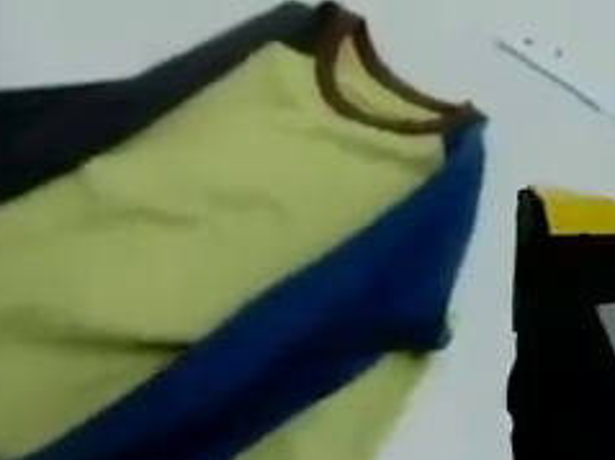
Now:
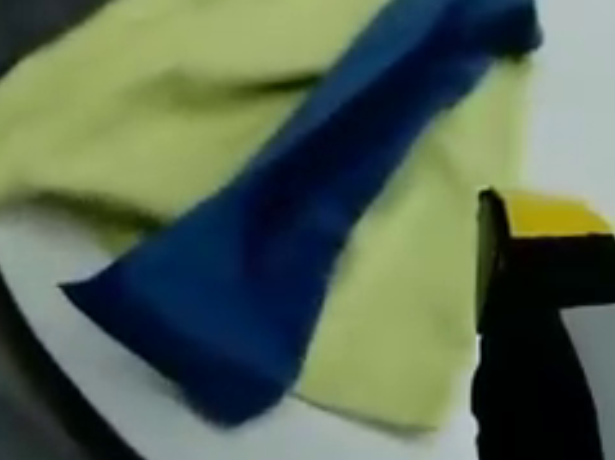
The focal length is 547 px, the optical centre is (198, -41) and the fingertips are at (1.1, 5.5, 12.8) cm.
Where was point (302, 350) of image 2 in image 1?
out of view
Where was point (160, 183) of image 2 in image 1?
out of view
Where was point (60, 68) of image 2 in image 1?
out of view
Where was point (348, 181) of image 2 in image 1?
out of view
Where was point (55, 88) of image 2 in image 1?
out of view
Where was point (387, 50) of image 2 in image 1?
[272, 330]
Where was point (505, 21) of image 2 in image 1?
[414, 314]
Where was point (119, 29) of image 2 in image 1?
out of view
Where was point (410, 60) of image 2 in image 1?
[293, 347]
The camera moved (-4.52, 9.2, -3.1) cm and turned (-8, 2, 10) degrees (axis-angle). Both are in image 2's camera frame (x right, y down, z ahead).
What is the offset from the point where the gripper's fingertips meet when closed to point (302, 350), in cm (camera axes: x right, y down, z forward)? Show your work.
In image 1: out of view, so can't triangulate
Depth ≈ 16.0 cm
Right of the camera ≈ 3.8 cm
Down from the camera ≈ 14.3 cm
Offset = (right, down, depth) − fingertips = (3.8, 14.3, 16.0) − (1.1, 5.5, 12.8) = (2.7, 8.8, 3.2) cm
Would the fingertips close on that exact spot? no
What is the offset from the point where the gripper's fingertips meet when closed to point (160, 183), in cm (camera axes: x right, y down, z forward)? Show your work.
In image 1: out of view, so can't triangulate
Depth ≈ 21.7 cm
Right of the camera ≈ -1.6 cm
Down from the camera ≈ 9.5 cm
Offset = (right, down, depth) − fingertips = (-1.6, 9.5, 21.7) − (1.1, 5.5, 12.8) = (-2.7, 4.0, 8.9) cm
Would the fingertips close on that exact spot? no
